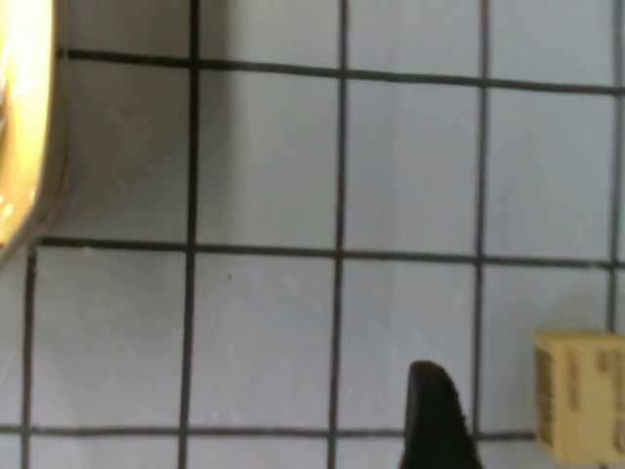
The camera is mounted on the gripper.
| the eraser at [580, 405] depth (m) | 0.155 |
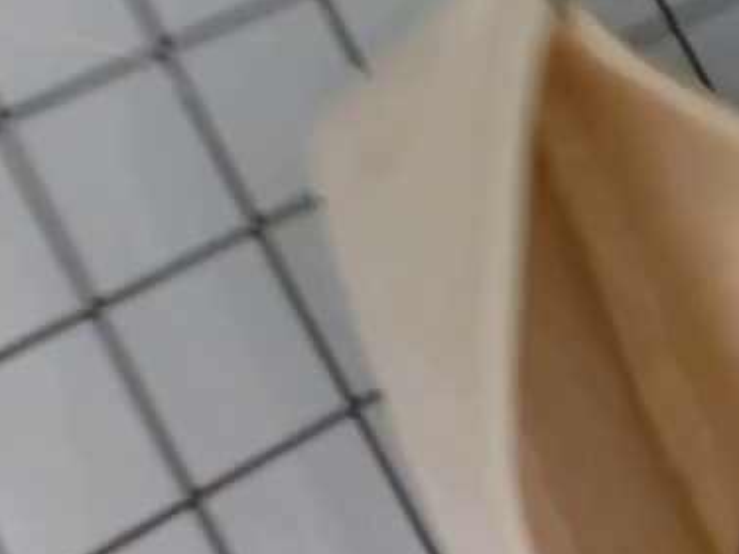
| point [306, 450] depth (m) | 0.253 |
